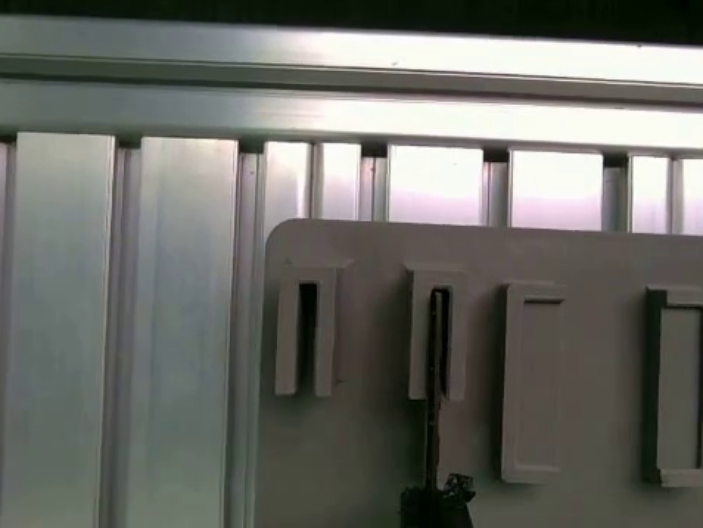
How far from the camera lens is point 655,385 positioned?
171 mm

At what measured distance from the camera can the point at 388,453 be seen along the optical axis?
180 millimetres

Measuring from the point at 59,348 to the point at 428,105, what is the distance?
141 millimetres

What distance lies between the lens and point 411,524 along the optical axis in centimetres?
14.6

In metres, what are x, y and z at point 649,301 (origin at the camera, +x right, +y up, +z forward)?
(0.093, -0.012, 0.176)

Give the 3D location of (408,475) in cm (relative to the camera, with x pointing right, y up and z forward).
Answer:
(1.8, -6.6, 18.0)

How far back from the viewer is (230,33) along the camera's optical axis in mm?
190

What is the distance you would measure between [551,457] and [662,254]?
0.073 metres

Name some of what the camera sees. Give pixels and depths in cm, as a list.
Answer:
- ram [432, 406]: 15.9 cm
- holder [587, 258]: 17.8 cm

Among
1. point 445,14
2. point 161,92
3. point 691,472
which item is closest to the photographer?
point 691,472

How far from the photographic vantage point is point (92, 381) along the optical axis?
0.623ft

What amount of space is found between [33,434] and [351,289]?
0.365 ft

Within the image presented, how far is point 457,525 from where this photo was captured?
0.134 m

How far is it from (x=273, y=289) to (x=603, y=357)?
0.105 m

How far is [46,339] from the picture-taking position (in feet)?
0.626

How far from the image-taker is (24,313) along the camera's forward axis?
7.53 inches

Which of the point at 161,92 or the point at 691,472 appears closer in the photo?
the point at 691,472

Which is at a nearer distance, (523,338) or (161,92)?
(523,338)
